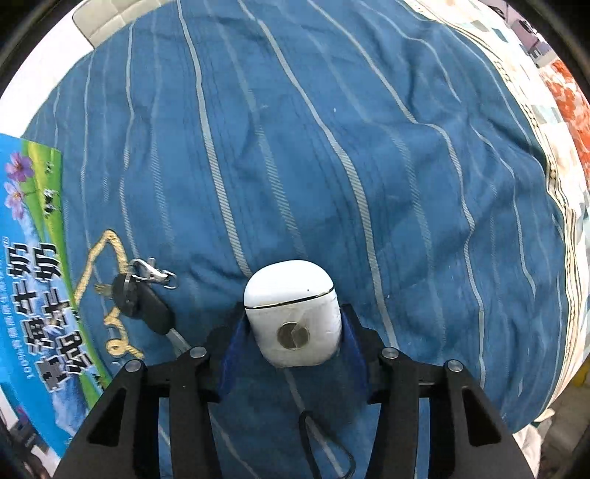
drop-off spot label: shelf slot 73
1. Distance between the spot at pixel <257, 58> and the white earbud case at <293, 313> please
Give it in centimetres.
20.4
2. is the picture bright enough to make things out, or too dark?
bright enough
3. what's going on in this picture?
a black two-fingered gripper is around a small white case above blue striped fabric, with a key on a yellowish cord and a colorful printed package or book off to the left.
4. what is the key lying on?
the blue striped fabric
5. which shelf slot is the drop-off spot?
slot 73
